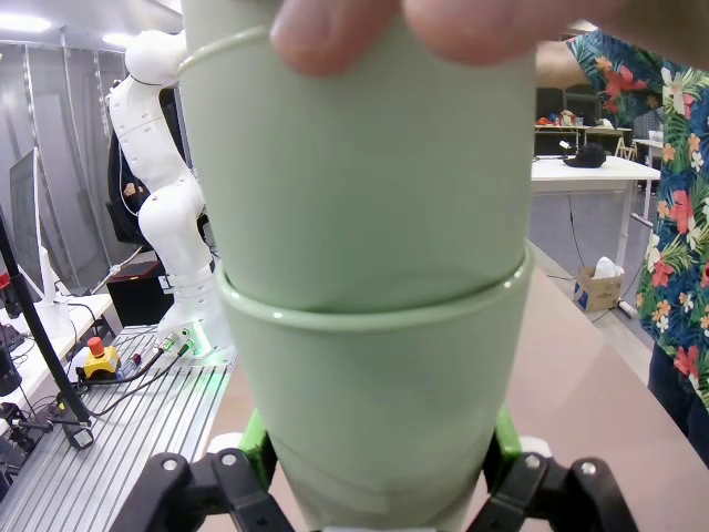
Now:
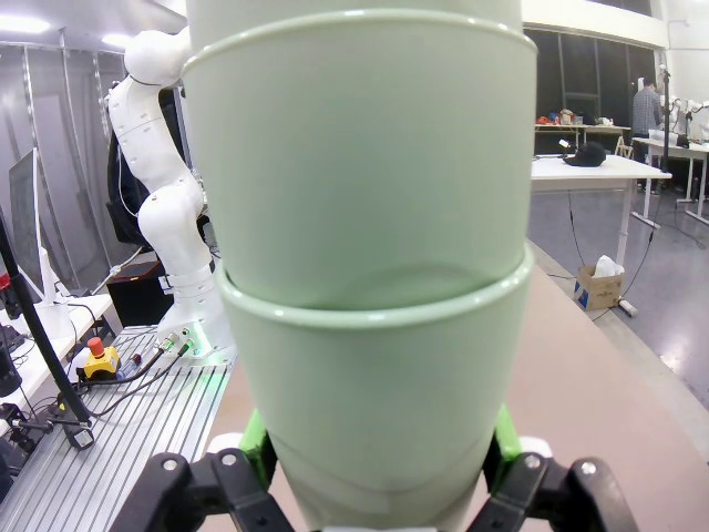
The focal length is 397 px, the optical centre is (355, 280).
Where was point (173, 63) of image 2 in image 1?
[174, 63]
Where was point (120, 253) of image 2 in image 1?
[120, 252]
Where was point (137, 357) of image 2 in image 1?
[137, 357]
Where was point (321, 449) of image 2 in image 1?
[323, 452]
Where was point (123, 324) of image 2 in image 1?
[123, 323]
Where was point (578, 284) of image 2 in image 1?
[578, 285]
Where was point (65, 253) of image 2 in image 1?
[65, 252]
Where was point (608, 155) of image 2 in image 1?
[608, 156]
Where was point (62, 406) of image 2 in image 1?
[62, 405]
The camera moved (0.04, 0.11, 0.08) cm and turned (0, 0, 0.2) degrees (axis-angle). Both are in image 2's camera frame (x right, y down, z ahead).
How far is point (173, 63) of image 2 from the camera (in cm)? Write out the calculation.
In image 1: (174, 63)
Lens distortion: too large to triangulate
Depth: about 63.9 cm
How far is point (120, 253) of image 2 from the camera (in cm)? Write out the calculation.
In image 1: (120, 252)
Lens distortion: too large to triangulate
Depth: about 392.3 cm
